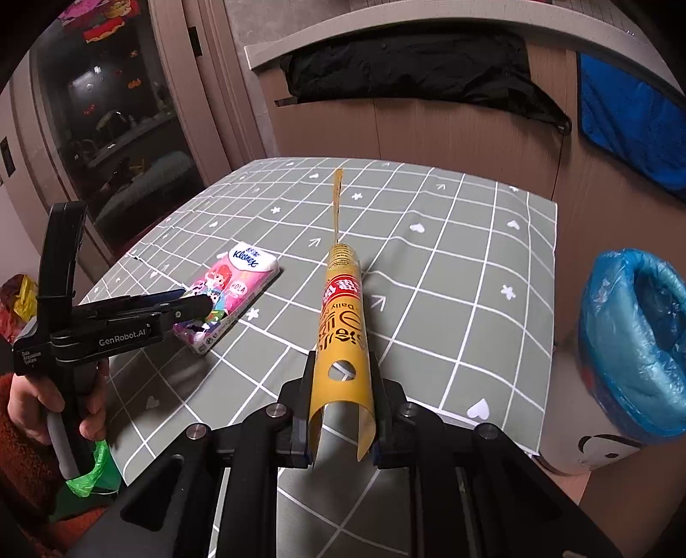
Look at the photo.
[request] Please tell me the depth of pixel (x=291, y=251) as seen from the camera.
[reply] 27 centimetres
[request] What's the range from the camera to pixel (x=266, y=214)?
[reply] 34 centimetres
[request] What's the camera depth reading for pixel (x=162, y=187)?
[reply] 99 centimetres
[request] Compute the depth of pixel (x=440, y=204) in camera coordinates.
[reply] 27 centimetres
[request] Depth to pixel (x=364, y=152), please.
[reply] 66 centimetres
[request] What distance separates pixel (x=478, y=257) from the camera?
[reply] 21 centimetres
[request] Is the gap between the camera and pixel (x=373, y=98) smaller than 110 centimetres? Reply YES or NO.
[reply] YES
